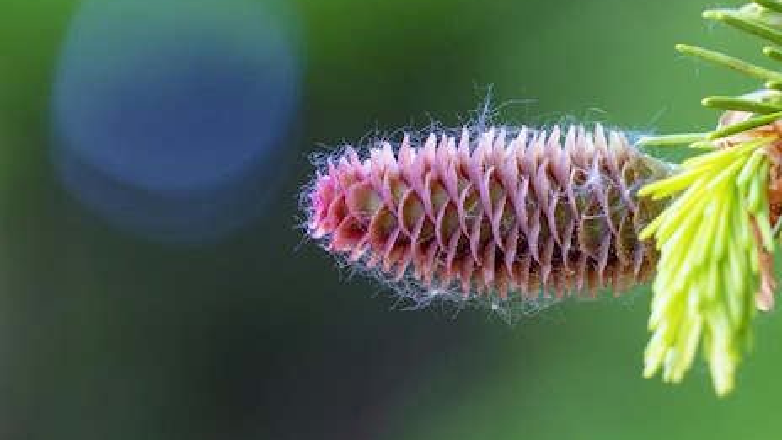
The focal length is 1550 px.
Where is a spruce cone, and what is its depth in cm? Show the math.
Pixel: (494, 213)
Edge pixels: (305, 206), (656, 213)
Size in pixels = sqrt((656 - 305)^2 + (213 - 206)^2) = 351 px
Physical size ≈ 4.3 cm
Depth = focal length * physical size / size in pixels = 1550 * 4.3 / 351 = 19.0 cm
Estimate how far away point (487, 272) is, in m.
0.189
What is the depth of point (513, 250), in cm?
18.9
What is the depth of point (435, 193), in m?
0.189
